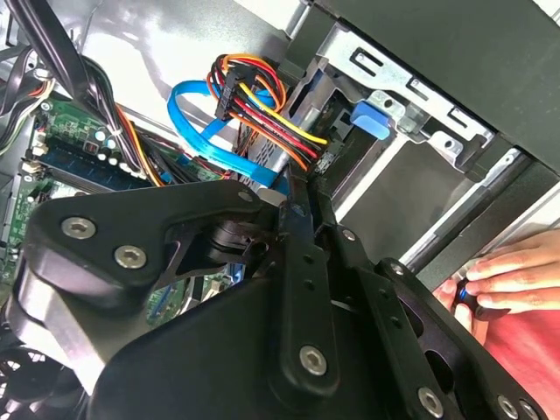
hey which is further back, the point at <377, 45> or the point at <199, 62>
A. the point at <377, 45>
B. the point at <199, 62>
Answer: B
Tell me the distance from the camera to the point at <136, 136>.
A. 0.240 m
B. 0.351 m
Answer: A
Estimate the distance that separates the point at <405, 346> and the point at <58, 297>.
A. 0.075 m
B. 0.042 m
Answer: A
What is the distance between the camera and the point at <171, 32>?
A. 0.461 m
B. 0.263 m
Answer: B
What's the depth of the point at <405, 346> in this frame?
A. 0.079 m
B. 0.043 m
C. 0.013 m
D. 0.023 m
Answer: A
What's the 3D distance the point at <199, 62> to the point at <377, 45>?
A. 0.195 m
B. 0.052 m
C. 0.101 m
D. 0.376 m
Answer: A
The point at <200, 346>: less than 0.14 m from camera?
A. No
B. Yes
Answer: B
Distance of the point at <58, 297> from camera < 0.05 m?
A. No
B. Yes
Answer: A
